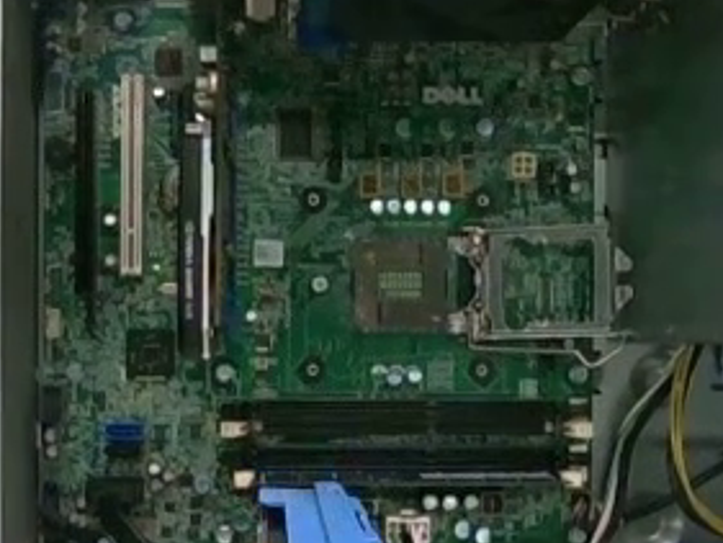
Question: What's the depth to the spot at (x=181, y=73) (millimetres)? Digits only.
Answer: 451

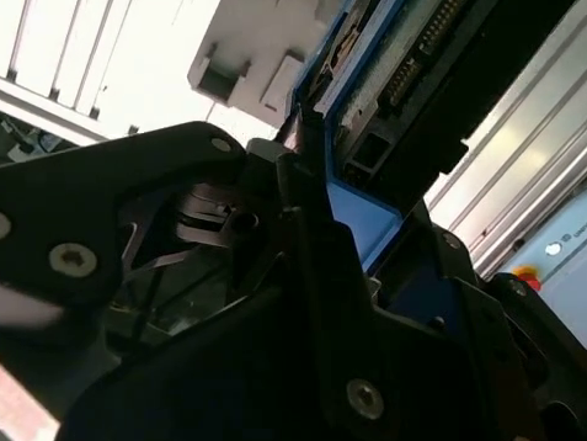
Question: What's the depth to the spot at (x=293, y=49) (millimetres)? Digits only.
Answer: 434

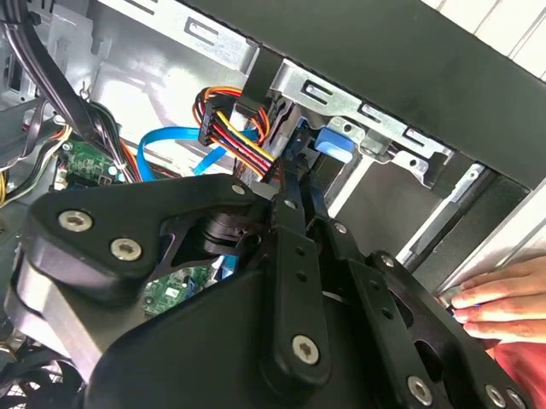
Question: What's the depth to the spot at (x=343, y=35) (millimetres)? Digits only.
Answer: 116

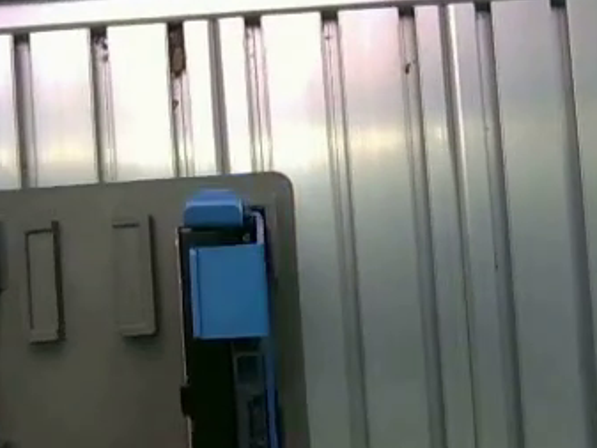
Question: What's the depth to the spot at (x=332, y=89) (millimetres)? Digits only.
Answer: 368

